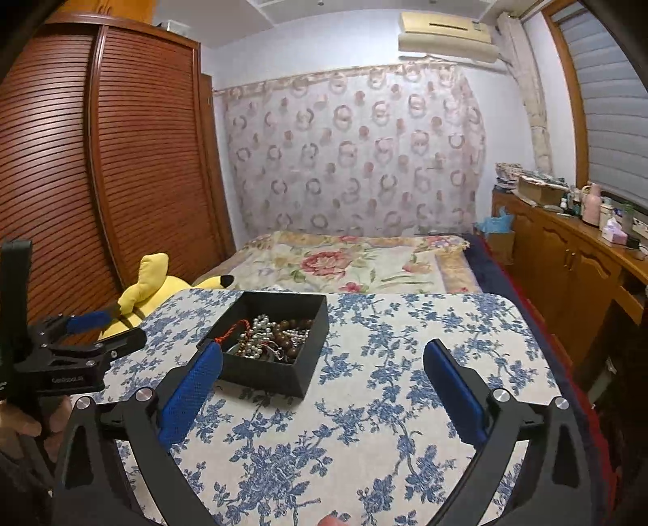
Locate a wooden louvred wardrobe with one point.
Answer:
[101,169]

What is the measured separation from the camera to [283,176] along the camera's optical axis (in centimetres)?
212.0

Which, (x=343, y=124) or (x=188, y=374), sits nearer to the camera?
(x=188, y=374)

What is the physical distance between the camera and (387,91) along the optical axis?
1609mm

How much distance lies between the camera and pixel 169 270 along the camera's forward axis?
102.7 cm

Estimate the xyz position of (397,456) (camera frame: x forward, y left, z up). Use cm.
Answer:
(17.3, -6.7, -16.5)

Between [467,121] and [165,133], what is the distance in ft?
7.070

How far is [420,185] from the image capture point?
1911 millimetres

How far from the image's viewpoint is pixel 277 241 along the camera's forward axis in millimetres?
1497

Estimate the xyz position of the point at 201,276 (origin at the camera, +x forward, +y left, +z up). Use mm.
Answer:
(1141, 601, -19)

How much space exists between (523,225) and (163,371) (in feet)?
6.537

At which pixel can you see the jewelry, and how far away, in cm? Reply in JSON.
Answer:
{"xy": [276, 336], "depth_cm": 30.6}

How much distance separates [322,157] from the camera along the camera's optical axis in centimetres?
198.3

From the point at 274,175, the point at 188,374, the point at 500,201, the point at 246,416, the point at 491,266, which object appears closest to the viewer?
the point at 188,374

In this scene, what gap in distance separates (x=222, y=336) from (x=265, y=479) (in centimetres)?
18.9

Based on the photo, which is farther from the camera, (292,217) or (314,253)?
(292,217)

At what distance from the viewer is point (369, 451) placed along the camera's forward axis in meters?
0.183

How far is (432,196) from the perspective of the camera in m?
1.920

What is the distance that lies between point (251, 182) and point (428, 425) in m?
2.372
